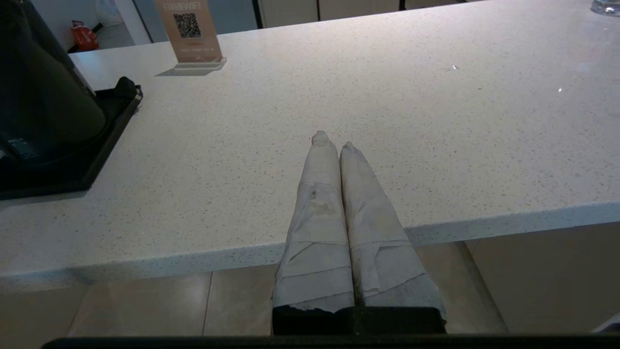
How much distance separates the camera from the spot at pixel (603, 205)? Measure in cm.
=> 32 centimeters, roughly.
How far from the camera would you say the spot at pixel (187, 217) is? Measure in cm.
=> It's about 35 centimeters away.
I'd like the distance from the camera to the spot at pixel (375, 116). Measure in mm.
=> Roughly 452 millimeters.
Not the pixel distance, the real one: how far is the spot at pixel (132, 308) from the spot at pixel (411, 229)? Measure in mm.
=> Just about 1144 millimeters.
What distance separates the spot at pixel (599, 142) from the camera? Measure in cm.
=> Depth: 38 centimeters.
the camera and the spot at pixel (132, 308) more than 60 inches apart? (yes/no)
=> no
